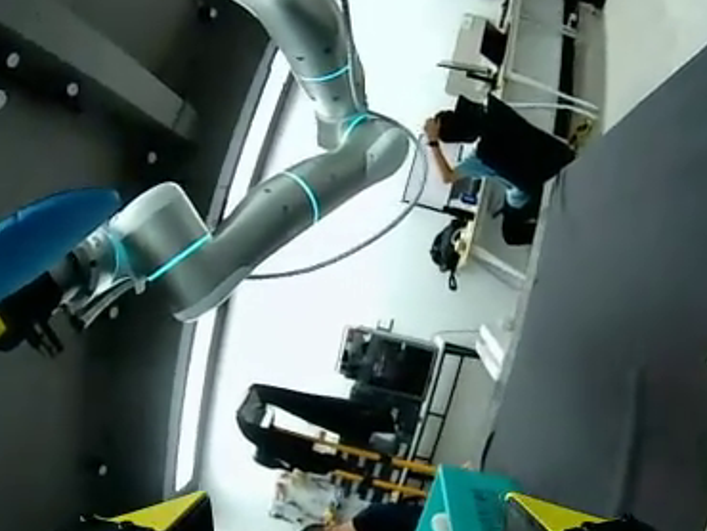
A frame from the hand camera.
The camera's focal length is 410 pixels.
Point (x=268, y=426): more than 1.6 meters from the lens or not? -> Yes.
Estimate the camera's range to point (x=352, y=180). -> 59.8 centimeters.
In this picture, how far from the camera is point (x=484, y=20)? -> 314.0 centimeters.
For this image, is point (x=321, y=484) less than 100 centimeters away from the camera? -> No.
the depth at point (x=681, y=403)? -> 26.0 centimeters.
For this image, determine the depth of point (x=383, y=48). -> 338.9 centimeters.
